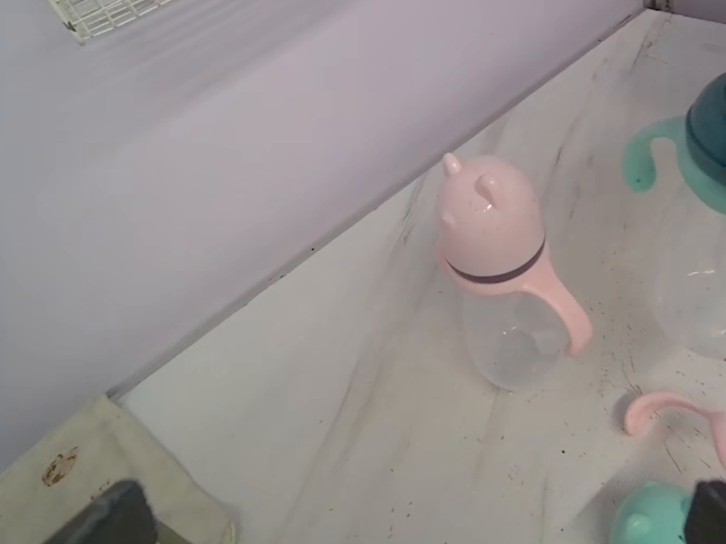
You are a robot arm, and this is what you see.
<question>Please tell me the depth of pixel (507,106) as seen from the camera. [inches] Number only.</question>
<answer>27.5</answer>
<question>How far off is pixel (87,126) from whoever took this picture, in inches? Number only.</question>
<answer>19.0</answer>
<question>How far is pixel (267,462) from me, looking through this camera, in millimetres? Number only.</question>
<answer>470</answer>
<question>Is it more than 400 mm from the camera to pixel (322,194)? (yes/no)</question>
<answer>Yes.</answer>
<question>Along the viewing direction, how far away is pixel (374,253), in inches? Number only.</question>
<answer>22.9</answer>
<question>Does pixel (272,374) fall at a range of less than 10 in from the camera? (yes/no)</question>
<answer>No.</answer>
